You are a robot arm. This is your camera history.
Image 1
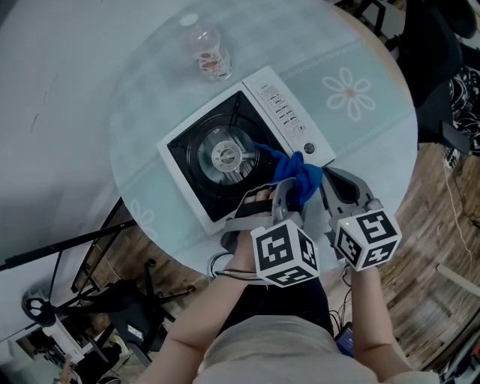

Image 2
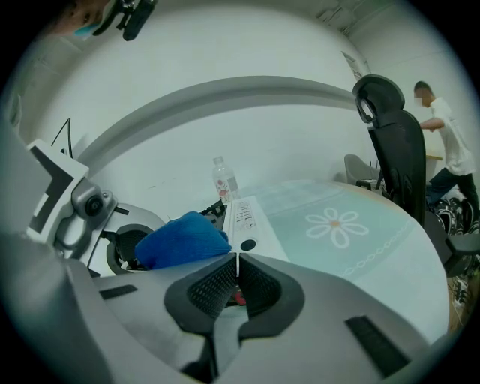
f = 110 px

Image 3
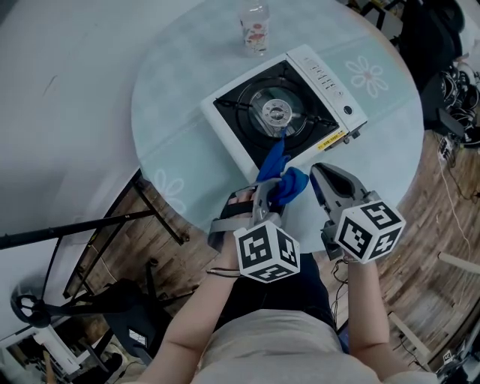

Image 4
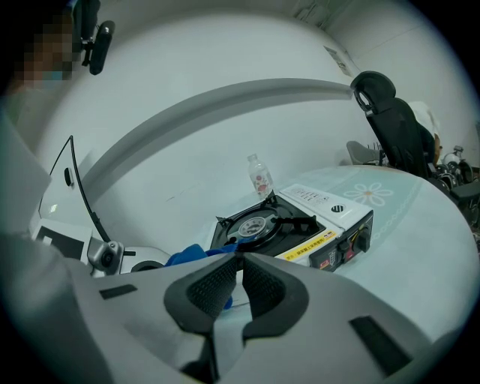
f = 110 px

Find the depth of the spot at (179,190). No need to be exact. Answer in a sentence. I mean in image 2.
The range from the camera to the spot at (179,190) is 30 inches.
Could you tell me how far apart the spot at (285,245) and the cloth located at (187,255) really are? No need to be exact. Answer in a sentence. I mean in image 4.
The distance separating the spot at (285,245) and the cloth located at (187,255) is roughly 5 inches.
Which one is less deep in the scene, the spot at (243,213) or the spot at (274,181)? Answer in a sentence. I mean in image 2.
Of the two, the spot at (243,213) and the spot at (274,181), the one nearest the camera is the spot at (243,213).
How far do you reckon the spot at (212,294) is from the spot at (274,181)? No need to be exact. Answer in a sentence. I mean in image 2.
From the spot at (212,294) to the spot at (274,181) it is 35 inches.
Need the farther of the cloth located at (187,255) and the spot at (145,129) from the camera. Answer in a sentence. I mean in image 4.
Comparing how far the cloth located at (187,255) and the spot at (145,129) are from the camera, the farther is the spot at (145,129).
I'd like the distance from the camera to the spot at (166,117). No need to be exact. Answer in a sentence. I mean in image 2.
The z-distance from the camera to the spot at (166,117) is 24 inches.
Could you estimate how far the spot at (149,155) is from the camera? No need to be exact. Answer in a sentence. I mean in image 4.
Measured from the camera, the spot at (149,155) is 25 inches away.
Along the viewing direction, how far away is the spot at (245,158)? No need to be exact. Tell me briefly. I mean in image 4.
The depth of the spot at (245,158) is 31 inches.
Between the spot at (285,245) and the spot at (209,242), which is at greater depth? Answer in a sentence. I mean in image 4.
Looking at the spot at (285,245) and the spot at (209,242), the one further back is the spot at (209,242).
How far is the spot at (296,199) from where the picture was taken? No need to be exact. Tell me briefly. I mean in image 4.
The spot at (296,199) is at a depth of 10 inches.
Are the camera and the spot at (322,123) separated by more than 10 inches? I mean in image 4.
yep
